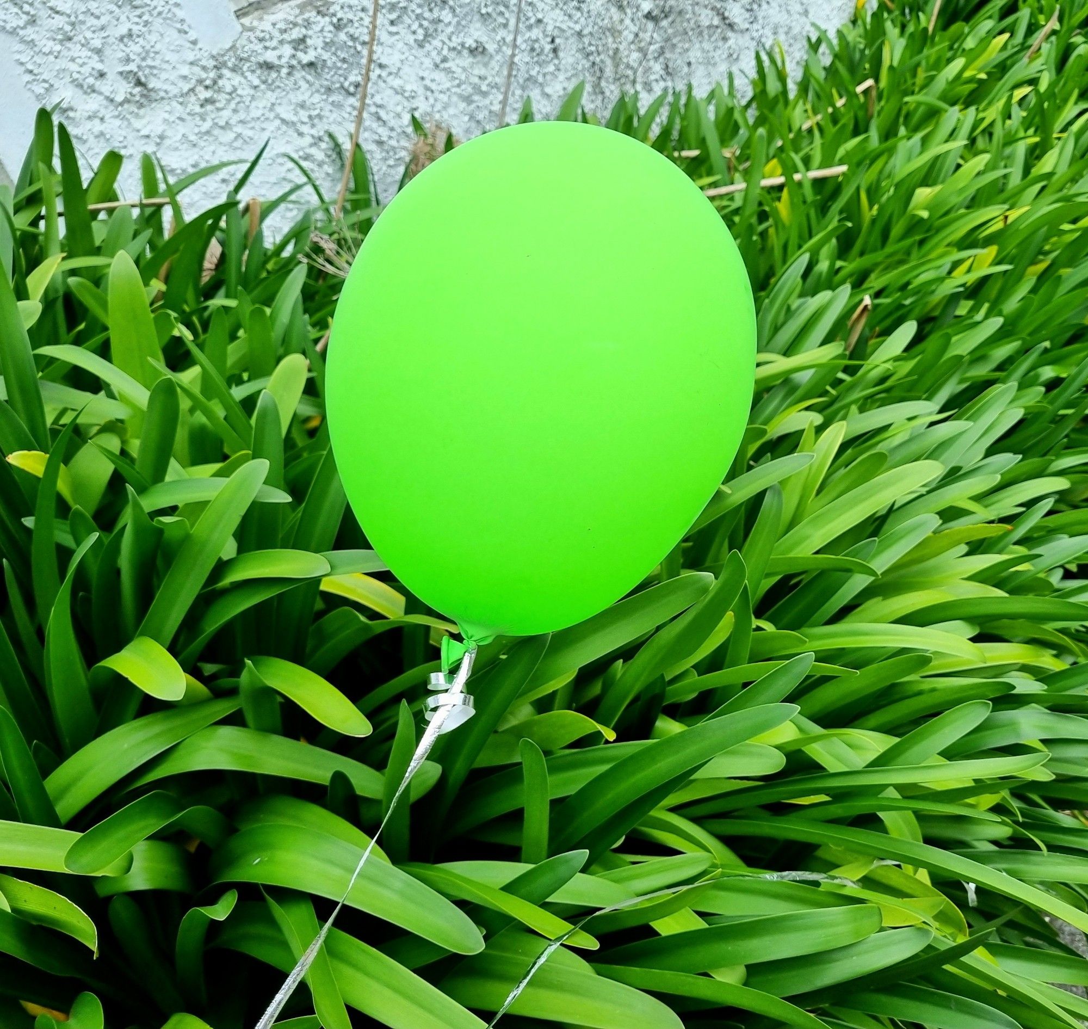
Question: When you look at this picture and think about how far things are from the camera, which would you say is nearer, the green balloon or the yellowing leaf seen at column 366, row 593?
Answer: The green balloon

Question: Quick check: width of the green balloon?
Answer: 21.7 centimetres

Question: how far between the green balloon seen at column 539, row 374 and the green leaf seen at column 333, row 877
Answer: 32.5 centimetres

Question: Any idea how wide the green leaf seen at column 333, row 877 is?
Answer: 3.3 centimetres

